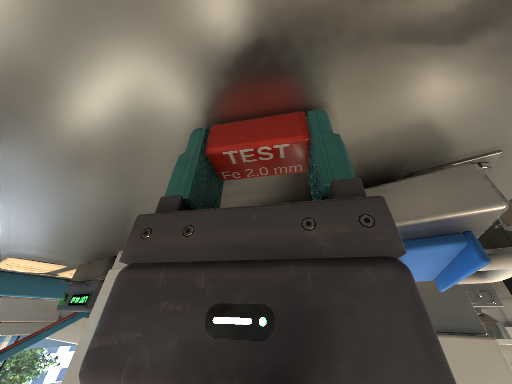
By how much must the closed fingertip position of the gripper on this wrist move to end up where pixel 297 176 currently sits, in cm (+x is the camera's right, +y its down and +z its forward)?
(3.5, 1.9, 4.3)

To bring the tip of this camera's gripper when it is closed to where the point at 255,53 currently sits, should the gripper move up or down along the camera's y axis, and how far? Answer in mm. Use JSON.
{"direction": "up", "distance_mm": 34}

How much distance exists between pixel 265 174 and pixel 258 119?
0.111 feet

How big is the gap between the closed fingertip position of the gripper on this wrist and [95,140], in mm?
122

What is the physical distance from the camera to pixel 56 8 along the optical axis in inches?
3.13

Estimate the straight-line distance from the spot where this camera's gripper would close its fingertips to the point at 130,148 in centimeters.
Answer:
10.1

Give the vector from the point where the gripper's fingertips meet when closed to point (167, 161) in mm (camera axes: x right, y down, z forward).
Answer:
(-76, 7, 30)

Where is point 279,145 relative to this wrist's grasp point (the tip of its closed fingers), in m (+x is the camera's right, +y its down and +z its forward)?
(0.010, 0.008, -0.025)

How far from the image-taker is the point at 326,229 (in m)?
0.061

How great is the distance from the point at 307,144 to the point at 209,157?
56mm

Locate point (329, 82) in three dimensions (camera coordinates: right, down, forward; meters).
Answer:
(0.040, -0.059, 0.102)

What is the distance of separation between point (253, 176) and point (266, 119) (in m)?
0.036

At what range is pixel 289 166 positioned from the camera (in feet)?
0.381

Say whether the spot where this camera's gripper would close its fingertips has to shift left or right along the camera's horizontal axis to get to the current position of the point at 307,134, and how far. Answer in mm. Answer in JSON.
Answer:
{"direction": "right", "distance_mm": 24}

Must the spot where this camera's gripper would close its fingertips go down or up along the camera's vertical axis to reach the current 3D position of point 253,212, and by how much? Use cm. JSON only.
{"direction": "down", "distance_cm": 4.0}

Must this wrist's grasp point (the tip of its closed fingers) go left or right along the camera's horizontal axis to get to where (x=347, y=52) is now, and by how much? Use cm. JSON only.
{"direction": "right", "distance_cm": 4.1}

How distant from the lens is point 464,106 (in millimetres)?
112

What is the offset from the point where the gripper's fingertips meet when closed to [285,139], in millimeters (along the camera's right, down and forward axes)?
(13, 5, -27)

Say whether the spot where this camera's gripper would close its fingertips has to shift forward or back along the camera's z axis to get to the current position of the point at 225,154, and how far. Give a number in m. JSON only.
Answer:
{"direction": "back", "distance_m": 0.019}

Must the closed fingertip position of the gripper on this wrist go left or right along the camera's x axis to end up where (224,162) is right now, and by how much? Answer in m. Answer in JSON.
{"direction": "left", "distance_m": 0.022}
